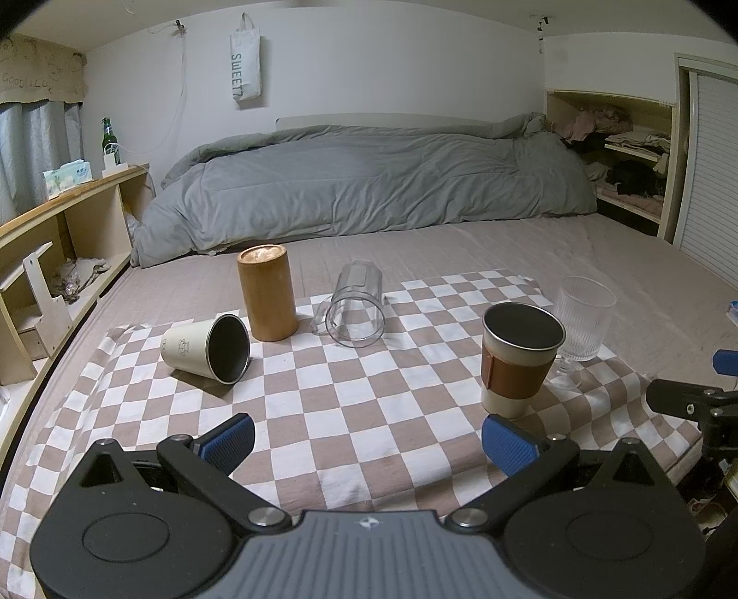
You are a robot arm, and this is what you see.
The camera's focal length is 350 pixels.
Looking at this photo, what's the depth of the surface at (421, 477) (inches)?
Maybe 11.5 inches.
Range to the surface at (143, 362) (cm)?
About 42.6 centimetres.
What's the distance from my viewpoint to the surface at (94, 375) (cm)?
Around 43.9 centimetres.
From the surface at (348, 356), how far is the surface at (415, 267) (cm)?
approx 48.6 centimetres
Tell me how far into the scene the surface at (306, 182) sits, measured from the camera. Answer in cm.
103.3 centimetres or so.
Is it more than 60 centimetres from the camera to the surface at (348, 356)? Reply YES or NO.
NO
